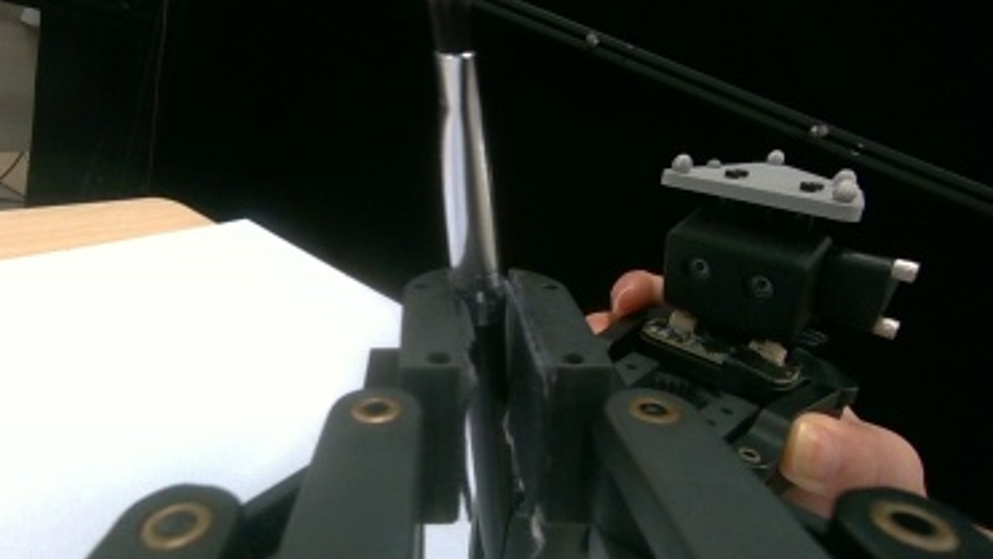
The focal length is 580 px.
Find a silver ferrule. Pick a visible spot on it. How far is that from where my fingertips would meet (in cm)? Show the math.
Where the fingertips would meet: pixel (475, 322), depth ≈ 11.4 cm
Silver ferrule: pixel (467, 180), depth ≈ 9.2 cm
Forward = object depth - fingertip depth = 9.2 - 11.4 = -2.2 cm
Right of the fingertips ≈ -0.3 cm
Down from the fingertips ≈ -2.4 cm
Total distance = √(forward² + right² + down²) = √((-2.2)² + (-0.3)² + (-2.4)²) = 3.3 cm
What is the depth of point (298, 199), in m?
1.35
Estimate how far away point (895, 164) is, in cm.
88.8
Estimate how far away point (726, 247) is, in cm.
17.0
